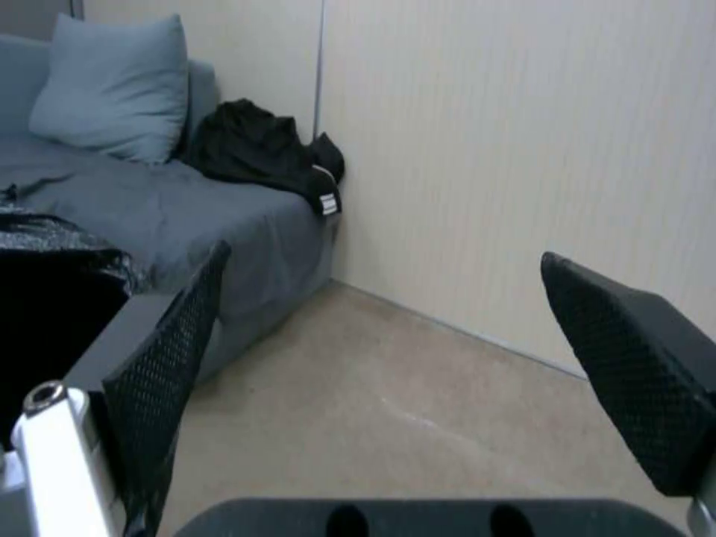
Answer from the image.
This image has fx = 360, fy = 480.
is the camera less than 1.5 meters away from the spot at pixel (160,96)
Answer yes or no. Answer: Yes.
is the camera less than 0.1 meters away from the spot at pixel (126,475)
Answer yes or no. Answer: Yes.
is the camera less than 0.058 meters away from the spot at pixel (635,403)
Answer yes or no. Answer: No.
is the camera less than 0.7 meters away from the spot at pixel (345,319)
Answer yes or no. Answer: No.
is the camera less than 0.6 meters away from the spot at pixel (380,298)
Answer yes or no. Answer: No.
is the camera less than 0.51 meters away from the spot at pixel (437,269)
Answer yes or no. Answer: No.
